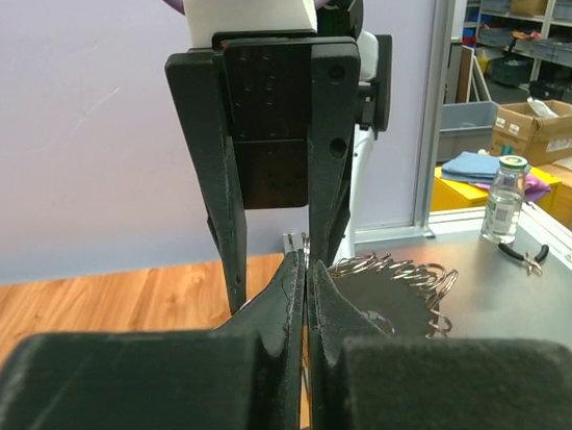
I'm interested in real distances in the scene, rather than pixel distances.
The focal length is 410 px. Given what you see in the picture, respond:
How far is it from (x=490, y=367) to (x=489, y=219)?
2.786ft

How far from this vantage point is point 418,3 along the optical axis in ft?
2.189

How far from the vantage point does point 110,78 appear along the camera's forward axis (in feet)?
2.249

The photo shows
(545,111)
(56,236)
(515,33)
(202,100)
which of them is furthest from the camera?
(515,33)

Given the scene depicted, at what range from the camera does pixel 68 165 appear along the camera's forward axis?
749 mm

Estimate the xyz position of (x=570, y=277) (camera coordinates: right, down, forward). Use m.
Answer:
(0.505, 0.111, 0.689)

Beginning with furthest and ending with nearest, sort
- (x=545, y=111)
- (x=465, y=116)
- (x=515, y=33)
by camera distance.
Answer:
(x=515, y=33), (x=465, y=116), (x=545, y=111)

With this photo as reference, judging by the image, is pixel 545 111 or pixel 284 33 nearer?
pixel 284 33

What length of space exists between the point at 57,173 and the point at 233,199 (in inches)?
27.03

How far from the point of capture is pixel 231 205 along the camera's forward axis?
19.0cm

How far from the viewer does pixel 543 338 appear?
58.1cm

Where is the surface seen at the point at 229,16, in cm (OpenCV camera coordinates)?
(-2.6, -9.0, 18.4)

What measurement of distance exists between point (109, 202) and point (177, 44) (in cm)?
32.4

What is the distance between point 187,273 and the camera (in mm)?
782

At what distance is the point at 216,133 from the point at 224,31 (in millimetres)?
48

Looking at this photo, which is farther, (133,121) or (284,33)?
(133,121)

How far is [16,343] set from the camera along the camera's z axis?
0.653 metres

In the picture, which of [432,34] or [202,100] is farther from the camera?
[432,34]

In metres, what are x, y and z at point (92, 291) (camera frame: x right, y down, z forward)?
(-0.352, 0.138, 0.753)

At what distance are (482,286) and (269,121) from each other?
62.4 centimetres

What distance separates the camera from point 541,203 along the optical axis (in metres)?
1.347

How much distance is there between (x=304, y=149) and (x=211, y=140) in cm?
5.2

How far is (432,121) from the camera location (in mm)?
756
